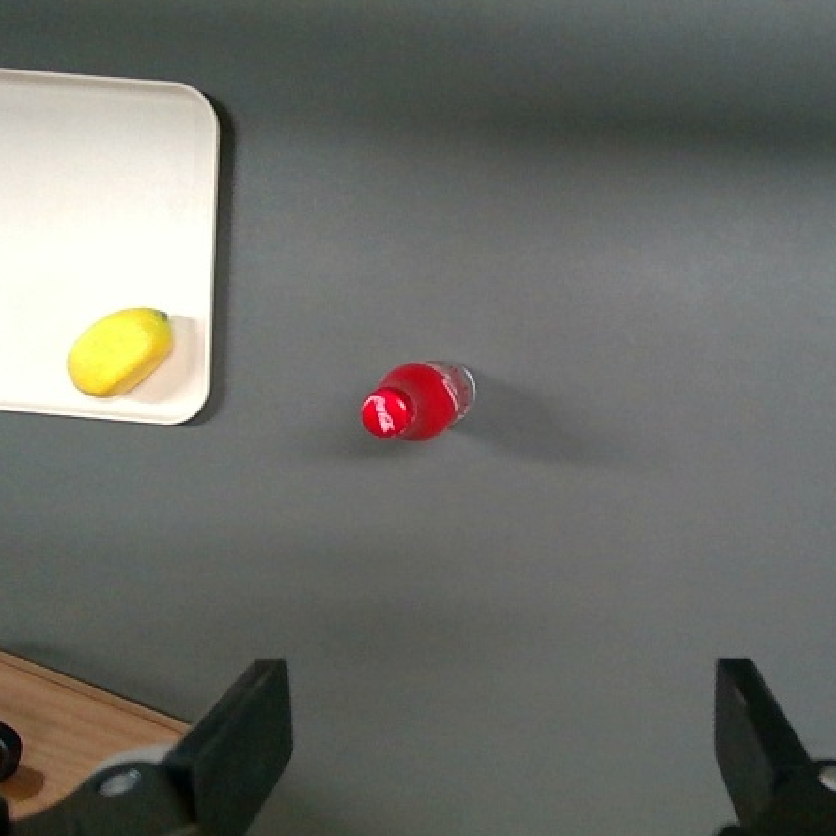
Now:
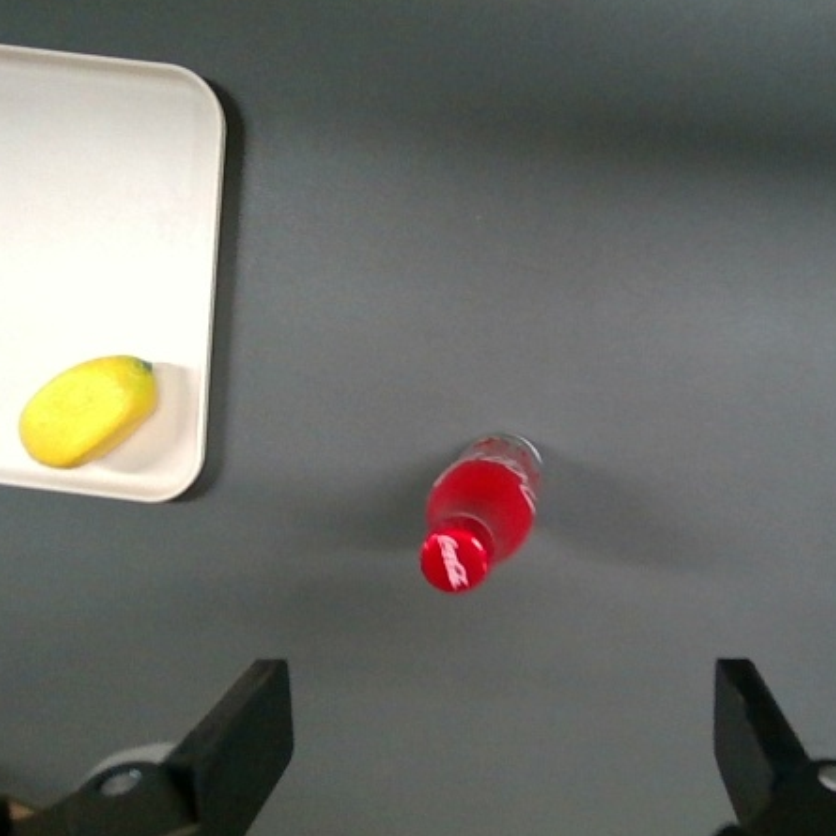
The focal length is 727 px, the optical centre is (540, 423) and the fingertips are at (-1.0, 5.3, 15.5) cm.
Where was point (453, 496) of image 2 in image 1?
[390, 380]
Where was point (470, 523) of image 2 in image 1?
[398, 390]
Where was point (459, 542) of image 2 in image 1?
[387, 400]
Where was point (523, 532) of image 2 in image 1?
[446, 418]
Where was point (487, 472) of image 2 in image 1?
[420, 371]
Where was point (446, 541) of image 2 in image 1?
[378, 400]
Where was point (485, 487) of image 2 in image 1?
[413, 377]
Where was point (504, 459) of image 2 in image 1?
[436, 367]
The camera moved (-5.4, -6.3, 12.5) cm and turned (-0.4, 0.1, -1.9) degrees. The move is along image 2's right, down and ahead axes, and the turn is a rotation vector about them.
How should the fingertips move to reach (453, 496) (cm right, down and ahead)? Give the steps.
Match in image 1: (390, 380)
Lens distortion: small
With the camera's turn undone = (390, 380) rotated by (0.4, -0.1, 1.9) degrees = (390, 370)
Shift in y = 370 - 496 = -126 px
Pixels from centre = 370 - 423 = -53 px
Depth = (focal length * move down - pixels from centre * move ahead) / shift = (727 * (-6.3) - (-53) * 12.5) / (-126) = (-4580.1 - (-662.5)) / (-126) = -3917.6 / (-126) = 31.1 cm
Right of the camera = (x - centre x) * depth / focal length = (453 - 540) * 31.1 / 727 = -3.7 cm
Down from the camera = (y - centre y) * depth / focal length = (496 - 423) * 31.1 / 727 = 3.1 cm
From the fingertips = (right, down, depth) - fingertips = (-3.7, 3.1, 31.1) - (-1.0, 5.3, 15.5) = (-2.7, -2.2, 15.6) cm
Is that point where the fingertips would close? no
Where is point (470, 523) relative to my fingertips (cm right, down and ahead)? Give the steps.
Match in image 1: (398, 390)
Lens distortion: small
With the camera's turn undone = (398, 390) rotated by (0.4, -0.1, 1.9) degrees = (398, 380)
Shift in y = 380 - 523 = -143 px
Pixels from centre = 380 - 423 = -43 px
Depth = (focal length * move down - pixels from centre * move ahead) / shift = (727 * (-6.3) - (-43) * 12.5) / (-143) = (-4580.1 - (-537.5)) / (-143) = -4042.6 / (-143) = 28.3 cm
Right of the camera = (x - centre x) * depth / focal length = (470 - 540) * 28.3 / 727 = -2.7 cm
Down from the camera = (y - centre y) * depth / focal length = (523 - 423) * 28.3 / 727 = 3.9 cm
From the fingertips = (right, down, depth) - fingertips = (-2.7, 3.9, 28.3) - (-1.0, 5.3, 15.5) = (-1.7, -1.4, 12.8) cm
Is that point where the fingertips would close? no
